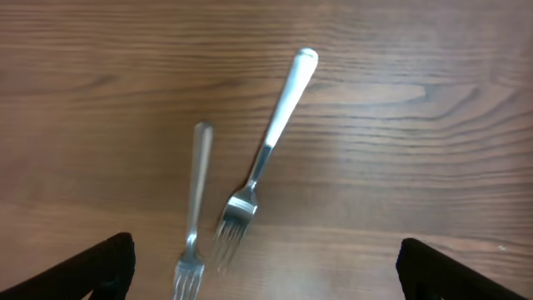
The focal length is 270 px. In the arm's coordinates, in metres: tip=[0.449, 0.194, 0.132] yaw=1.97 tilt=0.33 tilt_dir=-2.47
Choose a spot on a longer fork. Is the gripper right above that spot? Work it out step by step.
Longer fork: at (268, 154)
Where the gripper would land: (280, 168)
Gap right in the picture ≈ -0.011 m
Gap up in the picture ≈ 0.012 m
Picture right, in the arm's axes = (cos(yaw), sin(yaw)) = (cos(1.97), sin(1.97)) = (-0.389, 0.921)
Picture up, in the arm's axes = (-sin(yaw), cos(yaw)) = (-0.921, -0.389)
Move = gap right × picture right + gap up × picture up = -0.011 × (-0.389, 0.921) + 0.012 × (-0.921, -0.389) = (-0.007, -0.015) m
Goal = tip + move = (0.449, 0.194) + (-0.007, -0.015) = (0.442, 0.179) m
Length of the move = √((-0.007)² + (-0.015)²) = 0.017 m
Lined up (within 0.02 m)? 0.017 < 0.02, so yes
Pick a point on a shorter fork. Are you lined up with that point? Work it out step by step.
Shorter fork: at (197, 200)
Where the gripper would land: (280, 168)
Gap right in the picture ≈ -0.073 m
Gap up in the picture ≈ -0.031 m
Picture right, in the arm's axes = (cos(yaw), sin(yaw)) = (cos(1.97), sin(1.97)) = (-0.389, 0.921)
Picture up, in the arm's axes = (-sin(yaw), cos(yaw)) = (-0.921, -0.389)
Move = gap right × picture right + gap up × picture up = -0.073 × (-0.389, 0.921) + (-0.031) × (-0.921, -0.389) = (0.057, -0.055) m
Goal = tip + move = (0.449, 0.194) + (0.057, -0.055) = (0.506, 0.139) m
Length of the move = √(0.057² + (-0.055)²) = 0.079 m
Lined up (within 0.02 m)? 0.079 ≥ 0.02, so no
